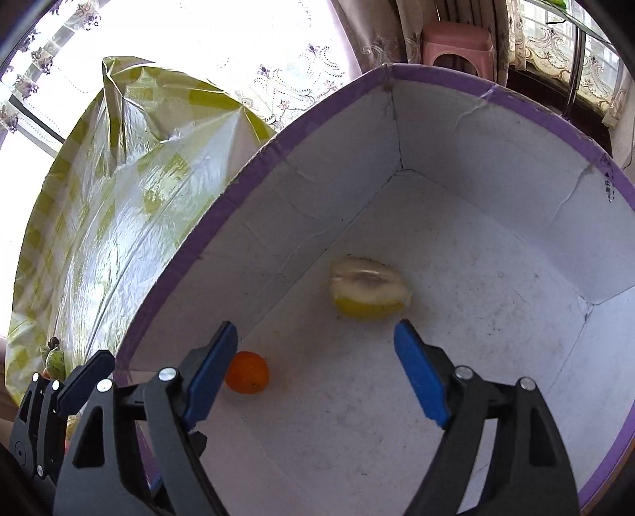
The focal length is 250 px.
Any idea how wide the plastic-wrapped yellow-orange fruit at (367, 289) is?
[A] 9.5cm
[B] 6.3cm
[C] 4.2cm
[C] 4.2cm
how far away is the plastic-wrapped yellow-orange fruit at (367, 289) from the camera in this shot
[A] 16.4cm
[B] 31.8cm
[A] 16.4cm
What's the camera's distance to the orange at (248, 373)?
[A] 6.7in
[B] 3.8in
[A] 6.7in
